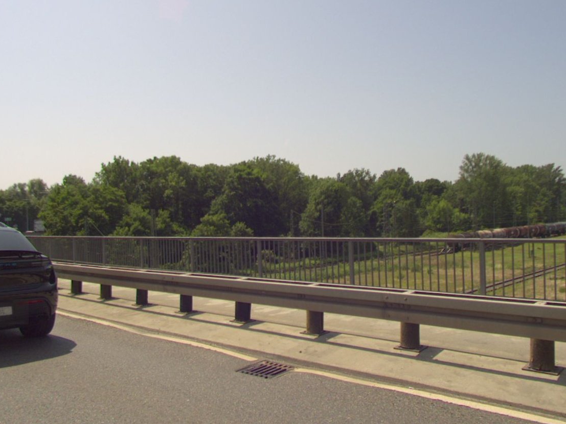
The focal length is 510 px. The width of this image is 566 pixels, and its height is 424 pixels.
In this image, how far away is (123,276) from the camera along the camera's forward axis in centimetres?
878

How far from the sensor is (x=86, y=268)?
19.6 feet

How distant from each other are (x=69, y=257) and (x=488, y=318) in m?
46.1

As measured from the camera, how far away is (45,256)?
5.58 metres

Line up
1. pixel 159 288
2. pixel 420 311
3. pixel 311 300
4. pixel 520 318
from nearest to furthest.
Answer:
1. pixel 159 288
2. pixel 520 318
3. pixel 420 311
4. pixel 311 300

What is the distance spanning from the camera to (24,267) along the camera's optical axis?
5.34 m

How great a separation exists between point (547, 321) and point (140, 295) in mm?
44873

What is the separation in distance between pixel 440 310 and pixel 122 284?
158 feet

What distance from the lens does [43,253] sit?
544 cm

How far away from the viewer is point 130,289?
8645 mm

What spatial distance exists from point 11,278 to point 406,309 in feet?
171

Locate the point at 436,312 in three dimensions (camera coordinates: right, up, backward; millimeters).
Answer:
(15236, -9754, -51255)

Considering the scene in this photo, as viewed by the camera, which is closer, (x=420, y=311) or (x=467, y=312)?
(x=467, y=312)

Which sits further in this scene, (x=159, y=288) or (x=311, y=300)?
(x=311, y=300)

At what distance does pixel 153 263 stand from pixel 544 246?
31.9ft

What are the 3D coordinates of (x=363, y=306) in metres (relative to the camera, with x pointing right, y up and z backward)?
(8.56, -9.83, -54.88)

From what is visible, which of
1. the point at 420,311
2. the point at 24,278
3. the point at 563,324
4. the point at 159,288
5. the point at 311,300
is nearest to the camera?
the point at 24,278

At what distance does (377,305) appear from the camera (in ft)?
182

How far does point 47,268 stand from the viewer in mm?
5544

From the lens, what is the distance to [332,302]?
58207 millimetres

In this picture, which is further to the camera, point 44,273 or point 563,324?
point 563,324

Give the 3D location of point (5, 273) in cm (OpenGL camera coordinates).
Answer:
(-284, -61, -511)

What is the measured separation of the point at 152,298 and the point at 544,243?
692 centimetres
